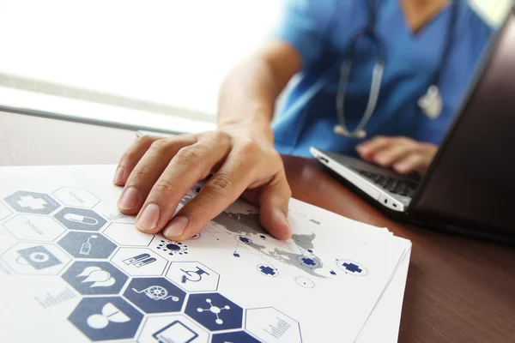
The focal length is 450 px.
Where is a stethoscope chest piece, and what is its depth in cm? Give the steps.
Position in the image: (432, 103)
Endpoints: (431, 118), (433, 85)
Span in the image = sqrt((433 - 431)^2 + (118 - 85)^2) = 33 px
Real span ≈ 5.5 cm
Distance = focal length * real span / span in the image = 450 * 5.5 / 33 = 75.0 cm
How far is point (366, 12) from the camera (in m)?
0.713
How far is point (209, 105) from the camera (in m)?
0.894
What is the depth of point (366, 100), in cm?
74.4
